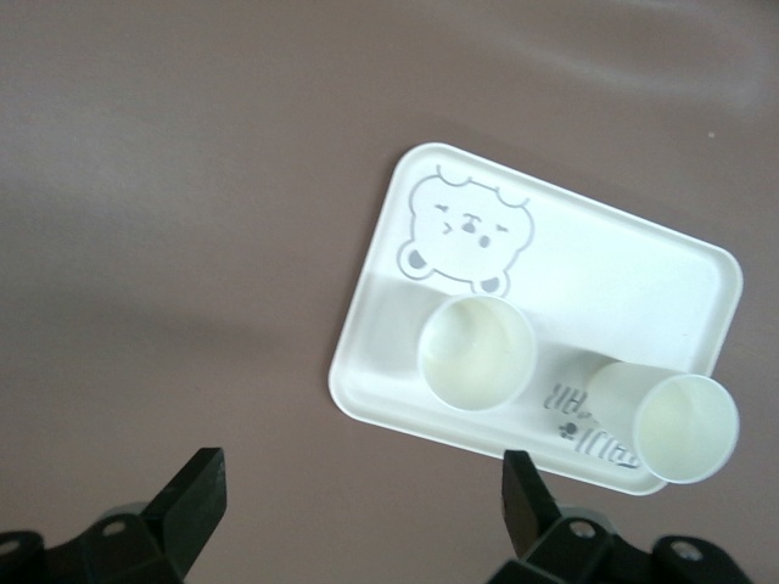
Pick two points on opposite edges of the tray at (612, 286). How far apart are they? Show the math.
Real size ~ 22.3 cm
Edge pixels: (493, 455), (579, 195)
Size in the image = sqrt((579 - 493)**2 + (455 - 195)**2) = 274 px
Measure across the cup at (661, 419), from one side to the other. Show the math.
Real size ~ 7.3 cm
Edge pixels: (652, 471), (670, 369)
Size in the image = sqrt((670 - 652)**2 + (471 - 369)**2) = 104 px
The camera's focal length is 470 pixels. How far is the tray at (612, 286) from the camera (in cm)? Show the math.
Distance = focal length * real size / size in the image = 470 * 22.3 / 274 = 38.3 cm
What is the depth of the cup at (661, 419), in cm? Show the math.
Distance = focal length * real size / size in the image = 470 * 7.3 / 104 = 33.0 cm
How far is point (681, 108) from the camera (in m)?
0.386
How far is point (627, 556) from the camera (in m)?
0.103
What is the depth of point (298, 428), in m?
0.373
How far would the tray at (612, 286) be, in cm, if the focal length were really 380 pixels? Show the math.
Distance = focal length * real size / size in the image = 380 * 22.3 / 274 = 30.9 cm
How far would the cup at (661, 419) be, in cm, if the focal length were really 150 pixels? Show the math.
Distance = focal length * real size / size in the image = 150 * 7.3 / 104 = 10.5 cm
